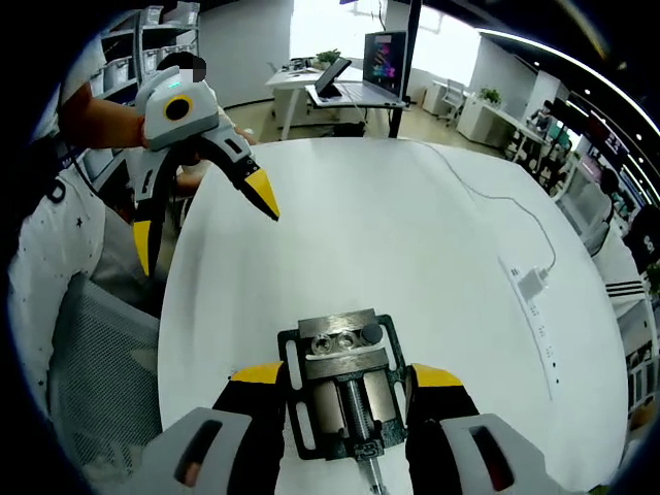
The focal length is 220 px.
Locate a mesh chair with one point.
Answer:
(92, 350)

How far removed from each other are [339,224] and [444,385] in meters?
0.299

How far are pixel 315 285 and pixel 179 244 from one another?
253 mm

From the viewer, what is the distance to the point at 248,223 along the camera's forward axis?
0.340 meters

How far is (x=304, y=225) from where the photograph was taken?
0.342 metres

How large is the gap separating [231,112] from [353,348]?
4315mm

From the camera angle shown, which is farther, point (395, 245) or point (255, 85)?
point (255, 85)

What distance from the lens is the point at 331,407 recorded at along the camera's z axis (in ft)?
0.578

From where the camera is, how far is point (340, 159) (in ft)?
1.535

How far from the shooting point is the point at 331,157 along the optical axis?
1.548 ft

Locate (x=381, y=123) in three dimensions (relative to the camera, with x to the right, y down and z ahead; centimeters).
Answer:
(44.0, -146.3, 195.7)

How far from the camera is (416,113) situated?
3010 millimetres

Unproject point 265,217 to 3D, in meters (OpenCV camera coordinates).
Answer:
(-0.124, -0.075, 0.349)

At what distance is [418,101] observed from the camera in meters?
3.296

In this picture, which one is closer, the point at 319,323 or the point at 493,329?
the point at 319,323

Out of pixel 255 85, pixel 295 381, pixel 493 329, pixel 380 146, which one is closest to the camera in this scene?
pixel 295 381

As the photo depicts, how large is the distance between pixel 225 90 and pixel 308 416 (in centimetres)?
485.0

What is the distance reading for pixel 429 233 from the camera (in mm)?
352
